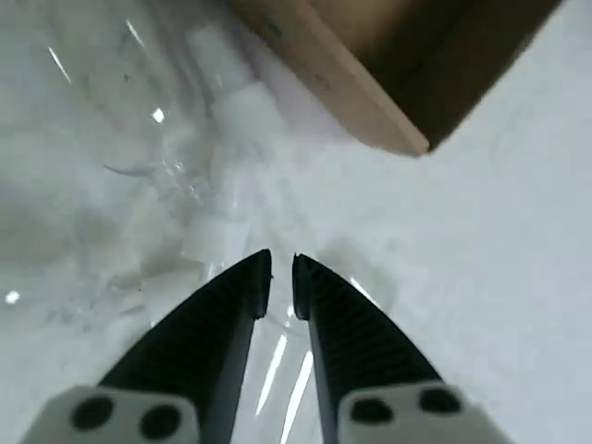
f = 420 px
What's the camera depth reading for the spot at pixel (545, 285), in mm? Leave out the unit.
=> 210
The spot at pixel (23, 410) is how far from the camera, in mm? Leave out the unit.
=> 174
which one closer to camera, the spot at pixel (438, 286) or the spot at pixel (48, 31)?
=> spot at pixel (48, 31)
What distance separates the spot at pixel (95, 276) from the spot at pixel (128, 124), in mm? Leave out the unit.
=> 61
Given the spot at pixel (128, 124) and the spot at pixel (457, 415), return the one closer to the camera.
=> spot at pixel (457, 415)
What is the distance between the camera and the spot at pixel (95, 276), in mm? Leave out the unit.
=> 166
I'd like to know the distance between the spot at pixel (23, 410) and the spot at pixel (438, 286). In mm, please. Leave out the unit.
=> 190
